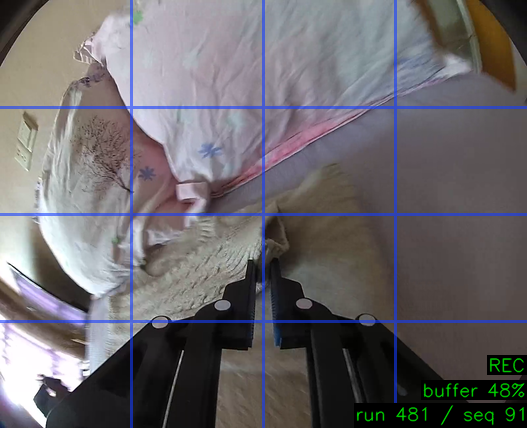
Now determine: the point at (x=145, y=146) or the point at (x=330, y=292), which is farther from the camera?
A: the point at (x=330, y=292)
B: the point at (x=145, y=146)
B: the point at (x=145, y=146)
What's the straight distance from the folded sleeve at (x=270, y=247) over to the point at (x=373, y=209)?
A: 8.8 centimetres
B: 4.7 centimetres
A: 8.8 centimetres
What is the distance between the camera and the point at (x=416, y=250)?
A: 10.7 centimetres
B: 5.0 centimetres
A: 10.7 centimetres
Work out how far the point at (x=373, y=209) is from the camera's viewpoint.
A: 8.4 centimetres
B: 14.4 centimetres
B: 14.4 centimetres
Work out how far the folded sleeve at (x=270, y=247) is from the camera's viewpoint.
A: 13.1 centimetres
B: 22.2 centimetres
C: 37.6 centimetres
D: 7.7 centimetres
A: 13.1 centimetres
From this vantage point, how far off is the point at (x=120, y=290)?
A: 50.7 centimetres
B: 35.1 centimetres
B: 35.1 centimetres
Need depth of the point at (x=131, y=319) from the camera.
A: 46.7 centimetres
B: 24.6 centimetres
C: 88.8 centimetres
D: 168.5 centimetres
B: 24.6 centimetres
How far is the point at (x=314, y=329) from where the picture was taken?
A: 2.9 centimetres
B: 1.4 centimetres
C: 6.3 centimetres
C: 6.3 centimetres
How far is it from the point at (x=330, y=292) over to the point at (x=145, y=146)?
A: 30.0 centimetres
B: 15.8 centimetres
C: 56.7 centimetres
A: 30.0 centimetres
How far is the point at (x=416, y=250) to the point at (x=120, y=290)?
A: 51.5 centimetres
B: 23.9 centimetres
A: 51.5 centimetres
